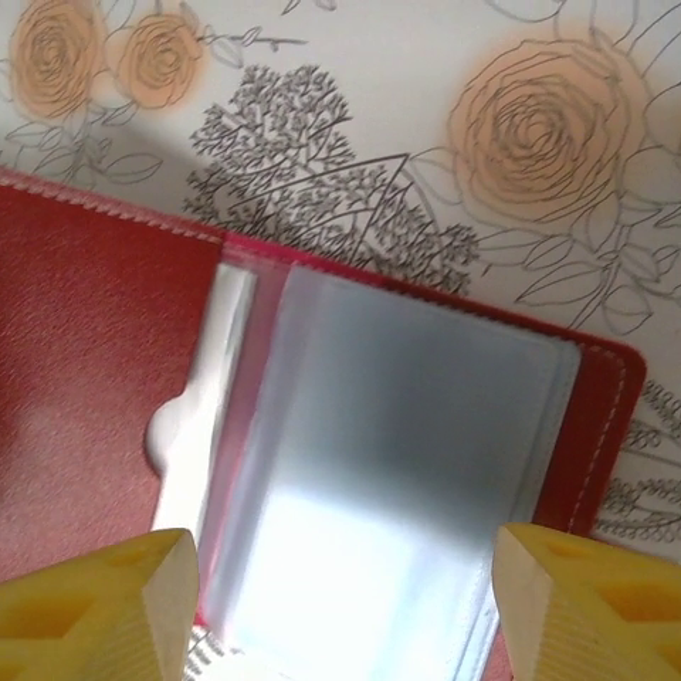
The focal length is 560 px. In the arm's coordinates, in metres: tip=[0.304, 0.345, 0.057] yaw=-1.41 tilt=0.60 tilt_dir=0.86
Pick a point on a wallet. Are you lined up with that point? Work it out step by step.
Wallet: at (402, 419)
Spot straight below the gripper: (400, 501)
Error right in the picture ~ 0.000 m
Error up in the picture ~ 0.018 m
Picture right, in the arm's axes = (cos(yaw), sin(yaw)) = (cos(-1.41), sin(-1.41)) = (0.160, -0.987)
Picture up, in the arm's axes = (-sin(yaw), cos(yaw)) = (0.987, 0.160)
Move = error right * picture right + error up * picture up = 0.000 * (0.160, -0.987) + 0.018 * (0.987, 0.160) = (0.018, 0.003) m
Target = tip + move = (0.304, 0.345) + (0.018, 0.003) = (0.322, 0.348) m
Length of the move = sqrt(0.018**2 + 0.003**2) = 0.018 m
Lined up (within 0.02 m)? 0.018 < 0.02, so yes
